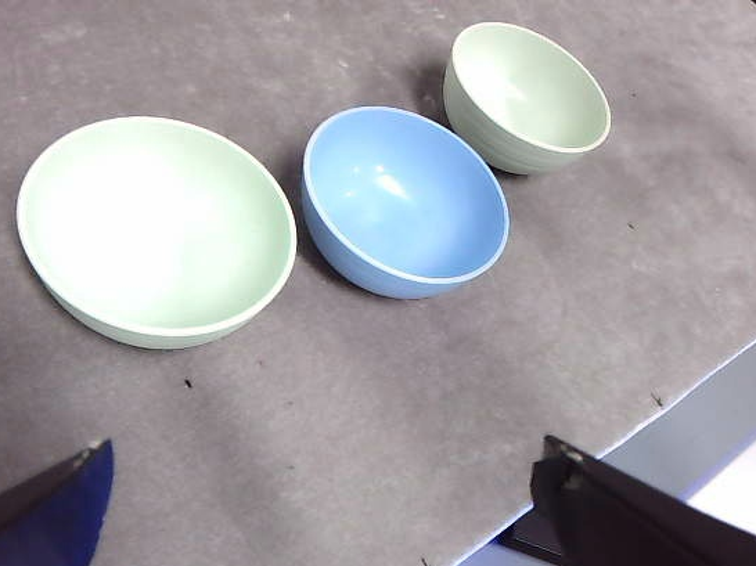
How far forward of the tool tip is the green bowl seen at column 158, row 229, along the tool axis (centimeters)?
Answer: approx. 26.4cm
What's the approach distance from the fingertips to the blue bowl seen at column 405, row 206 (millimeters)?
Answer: approx. 339mm
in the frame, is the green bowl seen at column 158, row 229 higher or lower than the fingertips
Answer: higher
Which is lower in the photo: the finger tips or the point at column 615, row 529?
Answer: the point at column 615, row 529
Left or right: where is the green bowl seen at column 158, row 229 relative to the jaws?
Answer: left
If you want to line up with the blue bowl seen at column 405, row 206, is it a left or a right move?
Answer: right
